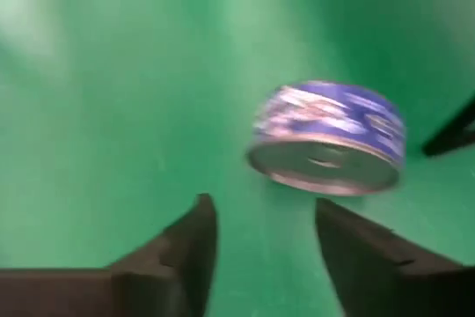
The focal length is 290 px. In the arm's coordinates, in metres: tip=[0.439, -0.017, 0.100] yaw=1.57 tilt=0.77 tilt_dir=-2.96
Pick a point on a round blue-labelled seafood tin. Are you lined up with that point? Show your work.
Round blue-labelled seafood tin: at (328, 149)
Going straight down, the gripper lands at: (280, 239)
Offset right in the image ≈ 0.027 m
Offset up in the image ≈ 0.031 m
Image right, in the arm's axes = (cos(yaw), sin(yaw)) = (cos(1.57), sin(1.57)) = (0.001, 1.000)
Image up, in the arm's axes = (-sin(yaw), cos(yaw)) = (-1.000, 0.001)
Move = offset right · image right + offset up · image up = 0.027 · (0.001, 1.000) + 0.031 · (-1.000, 0.001) = (-0.031, 0.027) m
New position = tip + move = (0.439, -0.017) + (-0.031, 0.027) = (0.408, 0.010) m
Distance to move = √((-0.031)² + 0.027²) = 0.041 m
Lined up (within 0.02 m)? 0.041 ≥ 0.02, so no
